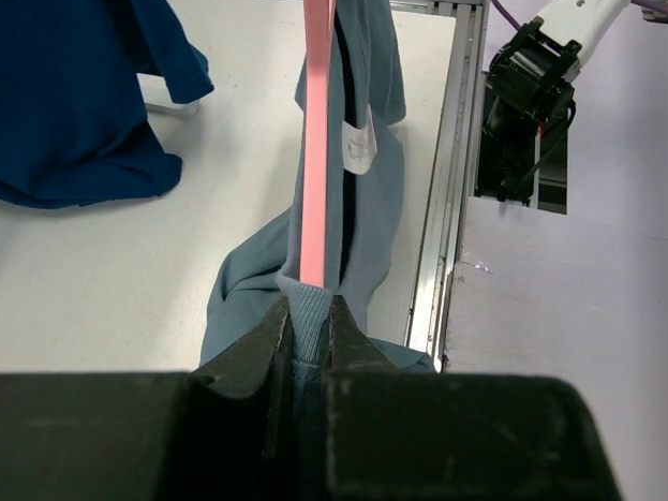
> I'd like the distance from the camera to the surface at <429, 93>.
60.0 cm
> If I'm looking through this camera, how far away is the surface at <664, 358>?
45.3 cm
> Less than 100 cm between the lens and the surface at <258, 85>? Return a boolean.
true
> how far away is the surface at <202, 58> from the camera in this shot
50.2 cm
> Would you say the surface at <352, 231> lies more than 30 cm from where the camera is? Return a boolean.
false
